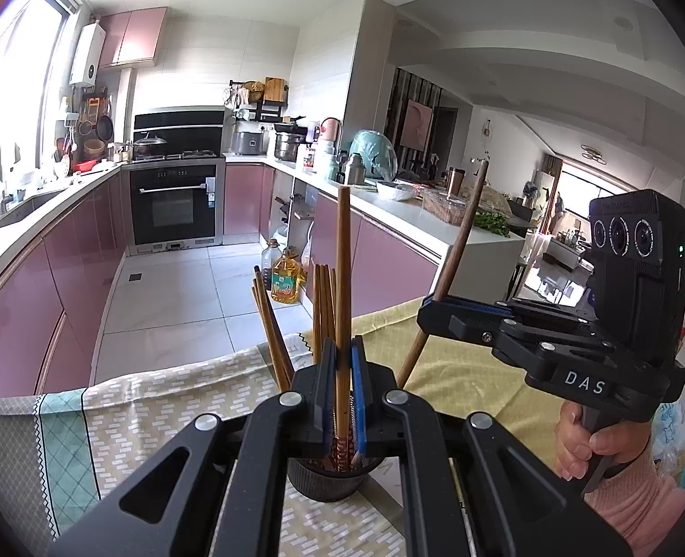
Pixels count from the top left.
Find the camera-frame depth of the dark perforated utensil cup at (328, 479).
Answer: That's 0.172m.
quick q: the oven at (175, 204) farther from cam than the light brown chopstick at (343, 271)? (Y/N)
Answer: Y
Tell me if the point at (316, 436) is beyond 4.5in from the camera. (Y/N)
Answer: N
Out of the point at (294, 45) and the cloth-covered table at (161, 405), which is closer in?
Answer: It's the cloth-covered table at (161, 405).
